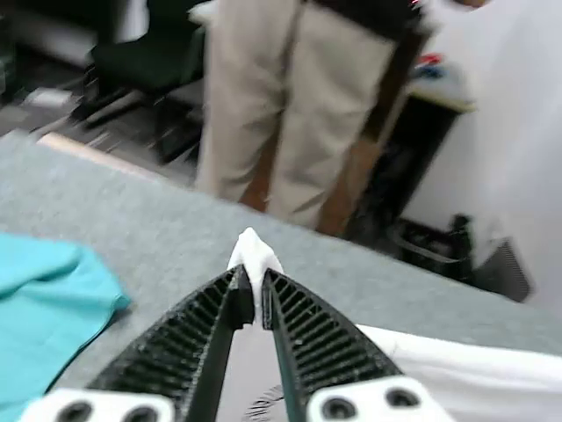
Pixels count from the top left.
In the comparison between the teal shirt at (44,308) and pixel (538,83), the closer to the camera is the teal shirt at (44,308).
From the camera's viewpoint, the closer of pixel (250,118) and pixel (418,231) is pixel (250,118).
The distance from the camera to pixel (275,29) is 70.9 cm.
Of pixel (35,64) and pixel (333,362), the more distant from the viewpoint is pixel (35,64).
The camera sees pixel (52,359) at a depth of 38.6 cm.
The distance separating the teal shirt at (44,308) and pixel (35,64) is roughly 236.5 cm.
